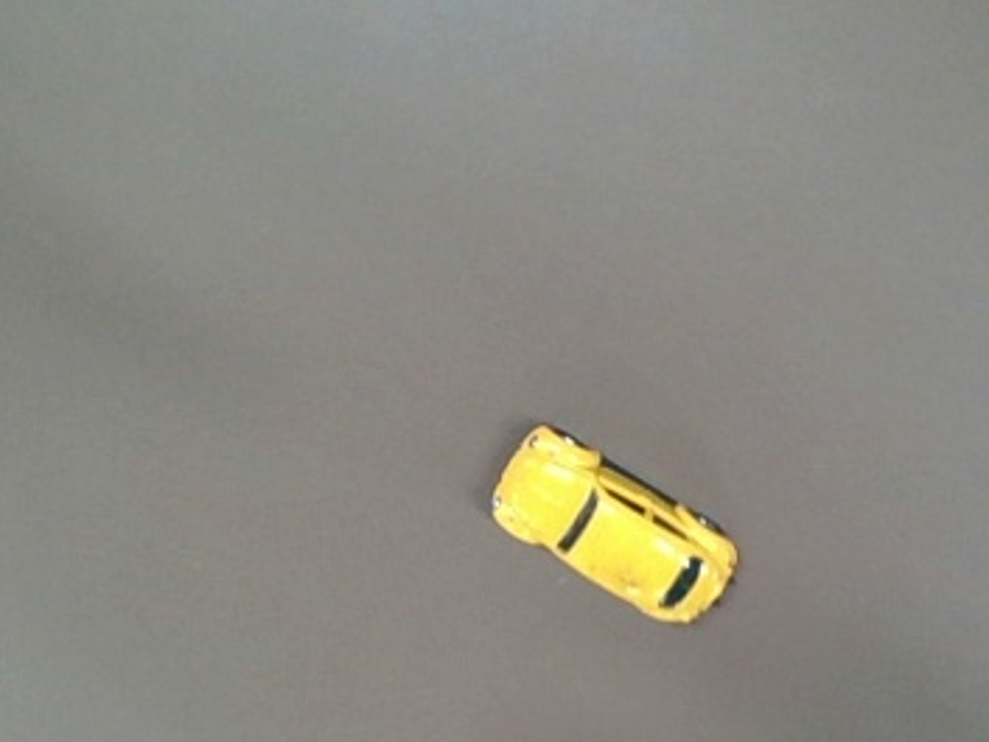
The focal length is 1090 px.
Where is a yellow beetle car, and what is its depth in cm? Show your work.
Position in the image: (567, 499)
Edge pixels: (507, 465), (724, 593)
Apparent size = √((724 − 507)² + (593 − 465)²) = 252 px
Physical size ≈ 10.6 cm
Depth = focal length × physical size ÷ apparent size = 1090 × 10.6 ÷ 252 = 45.8 cm
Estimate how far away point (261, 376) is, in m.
0.477
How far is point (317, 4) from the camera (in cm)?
43.7
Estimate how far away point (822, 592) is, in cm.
47.2
